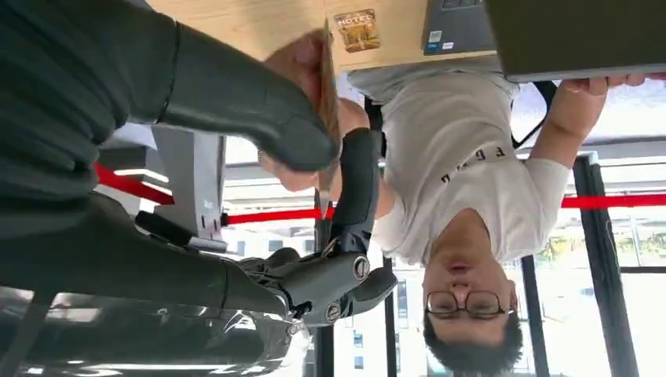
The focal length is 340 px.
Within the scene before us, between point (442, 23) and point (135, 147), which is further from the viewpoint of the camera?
point (135, 147)

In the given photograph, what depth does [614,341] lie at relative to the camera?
8.876ft

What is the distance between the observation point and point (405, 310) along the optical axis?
130.52 inches

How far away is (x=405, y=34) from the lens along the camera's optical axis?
1.734 feet

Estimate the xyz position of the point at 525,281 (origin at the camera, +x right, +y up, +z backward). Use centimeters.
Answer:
(172.8, -81.5, -303.3)

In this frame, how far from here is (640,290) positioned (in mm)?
2855

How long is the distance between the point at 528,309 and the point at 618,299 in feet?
2.216

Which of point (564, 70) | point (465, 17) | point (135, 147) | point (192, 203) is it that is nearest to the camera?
point (564, 70)

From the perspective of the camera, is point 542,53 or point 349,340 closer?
point 542,53

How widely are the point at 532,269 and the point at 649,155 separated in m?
1.432

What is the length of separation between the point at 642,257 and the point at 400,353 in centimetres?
228.5

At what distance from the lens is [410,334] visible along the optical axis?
10.653ft

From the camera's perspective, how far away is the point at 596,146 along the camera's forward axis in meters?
3.135

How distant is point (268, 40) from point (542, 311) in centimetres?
337.1

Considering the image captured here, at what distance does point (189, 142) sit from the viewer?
4.070 feet

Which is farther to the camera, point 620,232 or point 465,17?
point 620,232

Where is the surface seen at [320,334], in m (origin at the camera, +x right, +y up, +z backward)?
(-0.133, -1.407, -3.309)

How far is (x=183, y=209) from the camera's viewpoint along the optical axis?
118.0cm

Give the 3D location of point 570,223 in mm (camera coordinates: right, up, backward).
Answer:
(2197, -301, -3123)

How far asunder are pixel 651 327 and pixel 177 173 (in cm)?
371.7

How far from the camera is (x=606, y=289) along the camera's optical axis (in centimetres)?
282.4

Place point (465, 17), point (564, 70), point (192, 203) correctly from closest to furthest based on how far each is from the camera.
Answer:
point (564, 70) → point (465, 17) → point (192, 203)

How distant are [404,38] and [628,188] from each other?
378.9 centimetres
